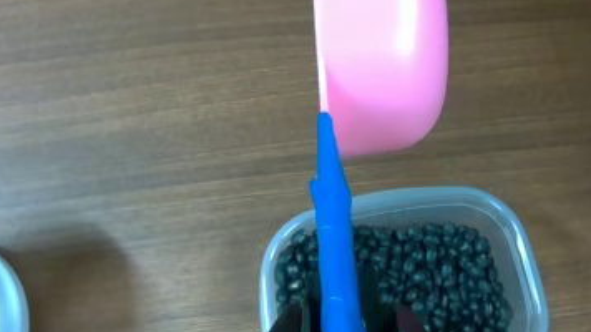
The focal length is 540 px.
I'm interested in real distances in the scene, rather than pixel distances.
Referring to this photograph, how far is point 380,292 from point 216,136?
0.190 metres

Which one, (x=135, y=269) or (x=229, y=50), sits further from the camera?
(x=229, y=50)

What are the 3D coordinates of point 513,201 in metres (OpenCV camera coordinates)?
(0.163, 0.027, 0.389)

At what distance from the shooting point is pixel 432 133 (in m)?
0.417

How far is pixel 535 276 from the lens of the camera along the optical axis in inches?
11.75

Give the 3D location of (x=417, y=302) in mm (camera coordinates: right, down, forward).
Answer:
(78, 87, 341)

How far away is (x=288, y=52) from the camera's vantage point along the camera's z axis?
461mm

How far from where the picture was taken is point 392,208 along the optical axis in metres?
0.330

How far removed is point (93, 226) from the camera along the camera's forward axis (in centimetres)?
42.6

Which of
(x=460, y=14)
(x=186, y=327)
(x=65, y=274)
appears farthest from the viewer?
(x=460, y=14)

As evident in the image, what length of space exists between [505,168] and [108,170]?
310mm

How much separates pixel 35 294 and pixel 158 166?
124 millimetres

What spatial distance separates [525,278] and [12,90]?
43.3 centimetres

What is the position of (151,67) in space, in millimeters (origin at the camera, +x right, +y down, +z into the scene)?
(-121, -85, 472)

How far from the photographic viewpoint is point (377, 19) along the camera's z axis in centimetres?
12.5

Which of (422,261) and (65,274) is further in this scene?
(65,274)

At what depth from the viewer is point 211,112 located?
0.449 m

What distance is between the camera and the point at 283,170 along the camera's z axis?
42.3 cm

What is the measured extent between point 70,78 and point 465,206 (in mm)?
348

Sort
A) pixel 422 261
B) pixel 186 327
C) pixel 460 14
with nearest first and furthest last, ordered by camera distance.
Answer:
pixel 422 261
pixel 186 327
pixel 460 14

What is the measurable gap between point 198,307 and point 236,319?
2.9 centimetres

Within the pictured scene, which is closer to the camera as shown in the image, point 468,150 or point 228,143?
point 468,150

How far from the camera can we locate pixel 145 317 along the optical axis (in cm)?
39.6
